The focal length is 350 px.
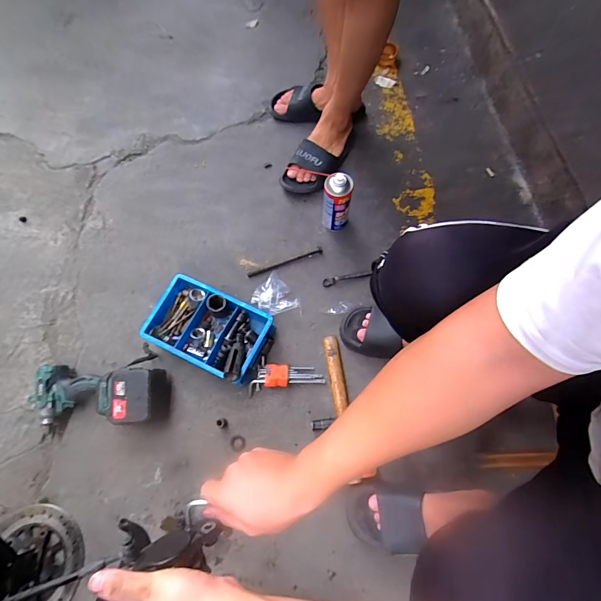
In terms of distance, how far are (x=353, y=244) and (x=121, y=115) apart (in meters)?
0.815

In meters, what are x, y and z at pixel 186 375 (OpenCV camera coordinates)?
(-0.263, 0.174, 0.802)

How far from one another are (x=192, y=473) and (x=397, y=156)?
93.7 cm

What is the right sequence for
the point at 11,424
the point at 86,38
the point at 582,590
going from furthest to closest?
the point at 86,38
the point at 11,424
the point at 582,590

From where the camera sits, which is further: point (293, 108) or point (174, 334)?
point (293, 108)

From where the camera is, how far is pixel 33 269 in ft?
2.938

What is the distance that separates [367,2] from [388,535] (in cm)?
95.0

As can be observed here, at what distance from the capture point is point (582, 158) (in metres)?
0.743

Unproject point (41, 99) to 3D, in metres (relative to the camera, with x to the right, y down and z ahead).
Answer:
(-0.788, -0.614, 1.058)

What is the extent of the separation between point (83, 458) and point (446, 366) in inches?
30.77

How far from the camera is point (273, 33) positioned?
1.101 meters

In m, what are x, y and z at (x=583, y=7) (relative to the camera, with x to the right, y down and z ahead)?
(0.699, -0.722, 0.857)

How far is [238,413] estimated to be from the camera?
0.777 m

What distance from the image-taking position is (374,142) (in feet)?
3.155

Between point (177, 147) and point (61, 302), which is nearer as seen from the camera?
point (61, 302)

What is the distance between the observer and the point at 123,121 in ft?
3.434

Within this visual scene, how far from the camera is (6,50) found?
1.111m

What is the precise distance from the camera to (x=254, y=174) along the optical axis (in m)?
0.960

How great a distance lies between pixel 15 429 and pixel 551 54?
1.544 m

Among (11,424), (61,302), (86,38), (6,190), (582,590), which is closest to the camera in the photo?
(582,590)

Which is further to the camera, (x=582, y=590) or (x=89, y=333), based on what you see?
(x=89, y=333)

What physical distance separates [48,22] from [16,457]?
51.15 inches

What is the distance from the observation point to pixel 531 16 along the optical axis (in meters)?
0.902
